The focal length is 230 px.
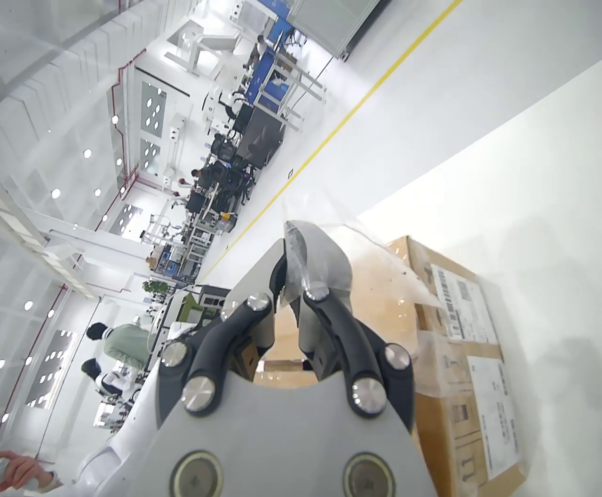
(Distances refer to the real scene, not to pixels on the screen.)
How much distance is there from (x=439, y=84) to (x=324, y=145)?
1.257 m

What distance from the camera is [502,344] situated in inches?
9.85

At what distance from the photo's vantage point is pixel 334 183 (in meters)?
1.972

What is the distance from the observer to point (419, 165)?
1.234 metres

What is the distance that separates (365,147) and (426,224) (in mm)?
1561

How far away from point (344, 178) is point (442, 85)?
86.9cm

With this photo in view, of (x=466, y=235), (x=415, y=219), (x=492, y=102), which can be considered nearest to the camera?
(x=466, y=235)

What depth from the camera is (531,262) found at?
248 mm

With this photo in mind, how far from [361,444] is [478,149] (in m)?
0.450

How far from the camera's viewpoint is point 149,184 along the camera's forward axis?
591.1cm

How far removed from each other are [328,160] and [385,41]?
1.213 meters

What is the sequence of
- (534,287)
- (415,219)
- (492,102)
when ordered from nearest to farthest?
1. (534,287)
2. (415,219)
3. (492,102)

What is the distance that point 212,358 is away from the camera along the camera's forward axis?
6.5cm

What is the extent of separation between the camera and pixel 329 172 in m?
2.118

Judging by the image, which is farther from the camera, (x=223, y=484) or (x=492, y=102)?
(x=492, y=102)

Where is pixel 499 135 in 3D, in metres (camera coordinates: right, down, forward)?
(0.315, -0.161, 0.316)

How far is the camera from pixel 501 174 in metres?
0.302

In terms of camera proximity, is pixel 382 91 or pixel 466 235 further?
pixel 382 91

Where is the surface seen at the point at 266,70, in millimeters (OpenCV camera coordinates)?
(-314, -2034, 2595)

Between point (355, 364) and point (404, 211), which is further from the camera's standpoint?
point (404, 211)

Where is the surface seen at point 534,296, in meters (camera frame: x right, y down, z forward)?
(0.281, 0.063, 0.237)

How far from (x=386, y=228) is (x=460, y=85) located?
4.198ft

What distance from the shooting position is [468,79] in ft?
3.598
